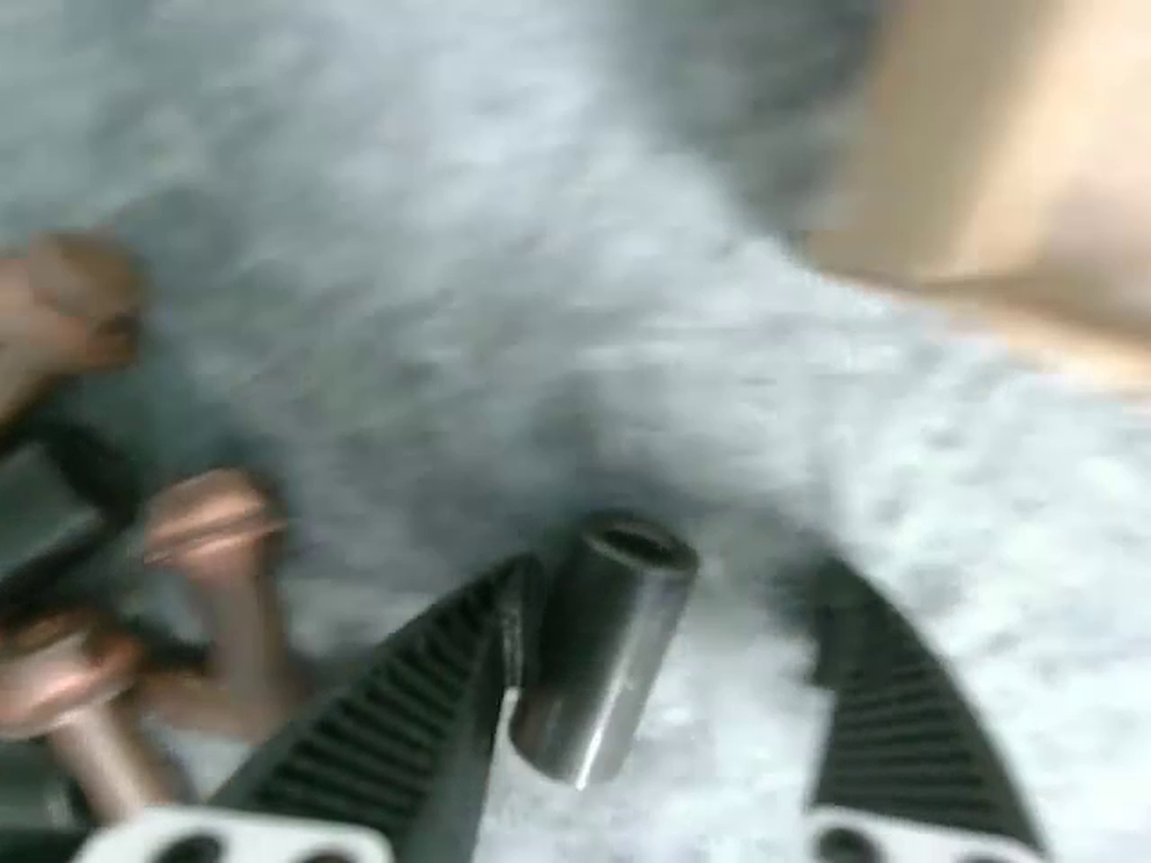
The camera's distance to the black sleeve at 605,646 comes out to 11 cm.
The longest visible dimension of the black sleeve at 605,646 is 4 cm.
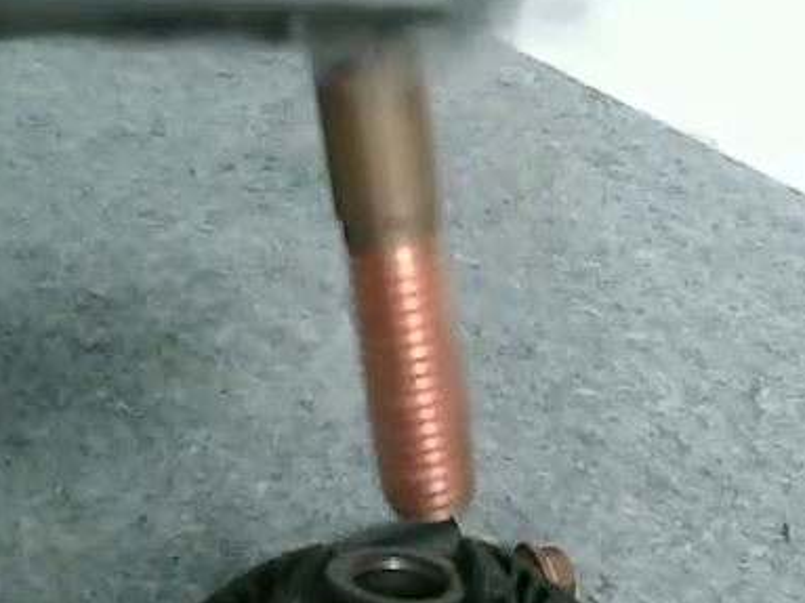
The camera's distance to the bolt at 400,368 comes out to 9 cm.
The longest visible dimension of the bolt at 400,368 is 5 cm.
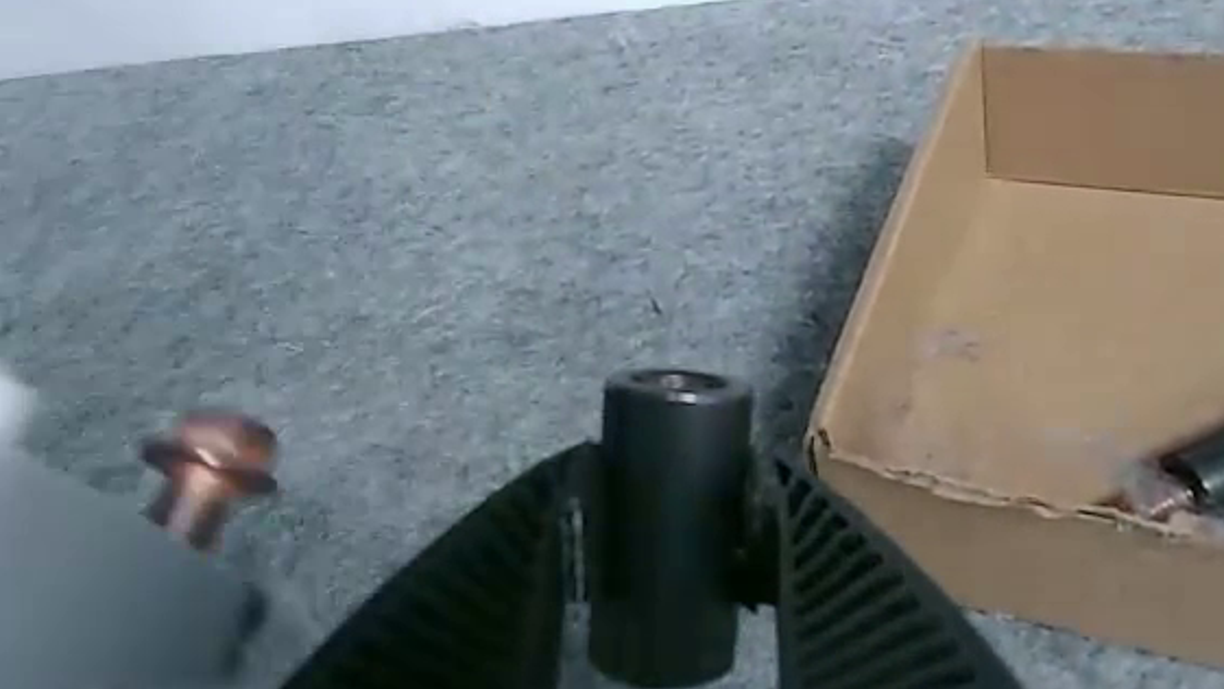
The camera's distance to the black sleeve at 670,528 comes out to 12 cm.
